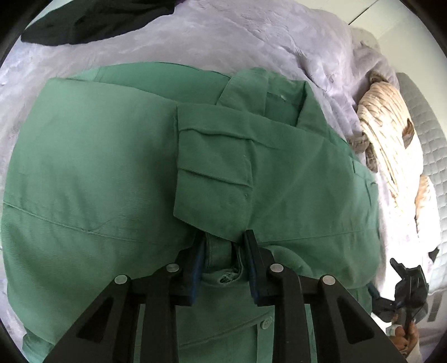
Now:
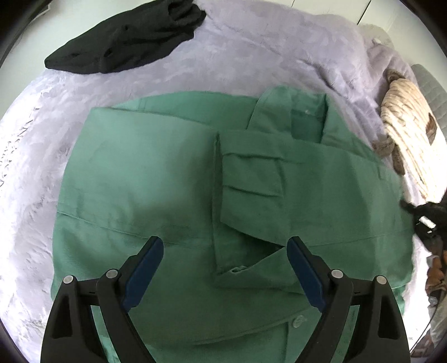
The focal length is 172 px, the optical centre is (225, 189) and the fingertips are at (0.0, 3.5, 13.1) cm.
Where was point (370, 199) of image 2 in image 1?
[342, 193]
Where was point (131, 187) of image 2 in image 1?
[78, 170]
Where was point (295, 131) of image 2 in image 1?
[269, 114]
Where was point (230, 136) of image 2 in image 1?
[192, 109]
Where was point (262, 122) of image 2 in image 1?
[232, 101]
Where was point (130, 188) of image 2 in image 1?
[77, 171]
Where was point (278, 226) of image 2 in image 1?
[242, 222]
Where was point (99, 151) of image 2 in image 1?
[48, 128]
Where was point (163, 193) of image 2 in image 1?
[113, 177]
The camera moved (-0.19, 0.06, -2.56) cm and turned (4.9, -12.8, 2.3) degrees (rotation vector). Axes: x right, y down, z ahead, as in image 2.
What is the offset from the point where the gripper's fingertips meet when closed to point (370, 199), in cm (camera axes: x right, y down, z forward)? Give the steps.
Same point in image 1: (342, 193)
Lens distortion: too large to triangulate
Depth ≈ 17.7 cm
Right of the camera ≈ 20.4 cm
Down from the camera ≈ 1.3 cm
From the fingertips = (right, down, depth) - fingertips = (20.4, 1.3, 17.7) - (0.0, 3.5, 13.1) = (20.4, -2.2, 4.6) cm
Between the fingers? no
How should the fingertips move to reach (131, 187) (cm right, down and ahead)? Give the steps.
Same point in image 1: (78, 170)
Lens distortion: too large to triangulate
Depth ≈ 14.0 cm
Right of the camera ≈ -8.5 cm
Down from the camera ≈ -0.2 cm
From the fingertips = (right, down, depth) - fingertips = (-8.5, -0.2, 14.0) - (0.0, 3.5, 13.1) = (-8.5, -3.7, 0.9) cm
Between the fingers? no
